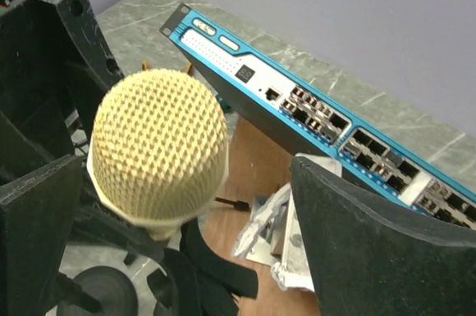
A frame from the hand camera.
Of the two upright gridlines in a rule-of-thirds overlay, which one, right or left, is closer to the microphone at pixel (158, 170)? left
Turning the image 90 degrees counterclockwise, in which half would the microphone land, bottom or top? bottom
